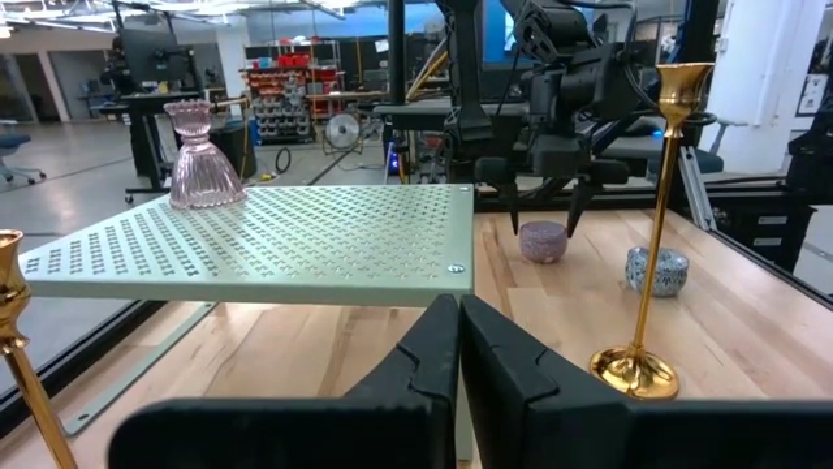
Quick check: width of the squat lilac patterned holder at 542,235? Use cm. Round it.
about 6 centimetres

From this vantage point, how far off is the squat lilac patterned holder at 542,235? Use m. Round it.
about 0.55 metres

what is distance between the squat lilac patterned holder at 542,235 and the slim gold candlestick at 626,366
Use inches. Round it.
about 10 inches

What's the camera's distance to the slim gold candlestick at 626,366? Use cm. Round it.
about 33 centimetres

